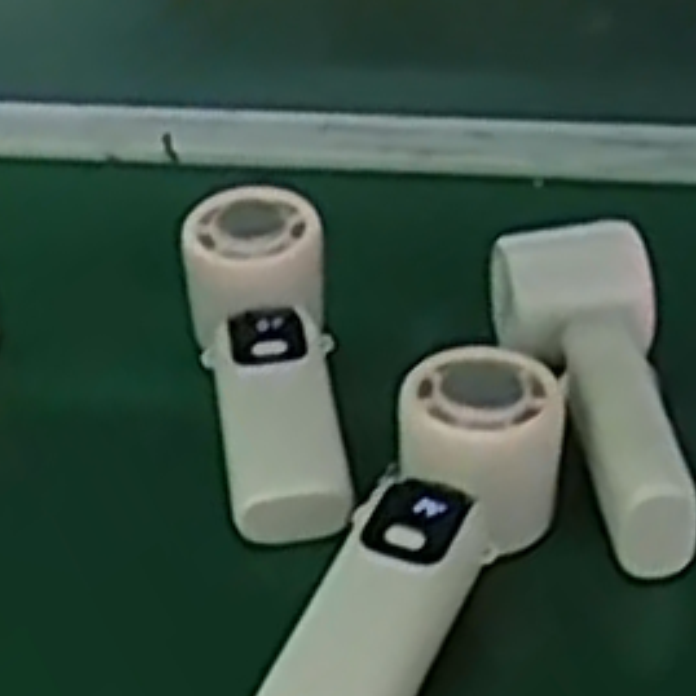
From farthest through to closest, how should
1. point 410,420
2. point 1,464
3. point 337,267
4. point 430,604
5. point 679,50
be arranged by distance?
1. point 679,50
2. point 337,267
3. point 1,464
4. point 410,420
5. point 430,604

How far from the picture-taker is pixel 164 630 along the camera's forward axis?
0.553 metres

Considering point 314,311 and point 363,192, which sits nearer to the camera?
point 314,311

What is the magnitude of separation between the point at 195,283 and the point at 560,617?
0.203 m

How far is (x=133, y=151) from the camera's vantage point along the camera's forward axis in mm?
842

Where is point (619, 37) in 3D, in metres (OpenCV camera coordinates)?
(0.156, -0.179, 0.955)

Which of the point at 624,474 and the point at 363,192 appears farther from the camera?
the point at 363,192

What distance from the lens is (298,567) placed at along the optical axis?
55.2 centimetres

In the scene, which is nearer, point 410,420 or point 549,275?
point 410,420

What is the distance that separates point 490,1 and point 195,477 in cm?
50.8

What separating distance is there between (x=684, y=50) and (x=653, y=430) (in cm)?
40.7

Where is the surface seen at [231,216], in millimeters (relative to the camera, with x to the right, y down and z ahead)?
(-47, -54, 671)

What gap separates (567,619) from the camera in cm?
57.7

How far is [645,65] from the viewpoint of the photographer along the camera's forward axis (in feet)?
3.025

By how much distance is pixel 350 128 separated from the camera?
832mm

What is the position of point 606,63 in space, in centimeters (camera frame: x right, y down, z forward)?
(14.6, -16.1, 93.6)

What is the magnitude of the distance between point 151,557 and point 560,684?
148 mm

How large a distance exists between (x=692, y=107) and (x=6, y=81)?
1.317 ft

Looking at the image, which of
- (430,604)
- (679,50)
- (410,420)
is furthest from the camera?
(679,50)

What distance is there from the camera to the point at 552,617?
570mm

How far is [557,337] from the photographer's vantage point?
634 mm

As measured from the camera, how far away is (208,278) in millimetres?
658

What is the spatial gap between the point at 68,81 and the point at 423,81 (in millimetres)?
213
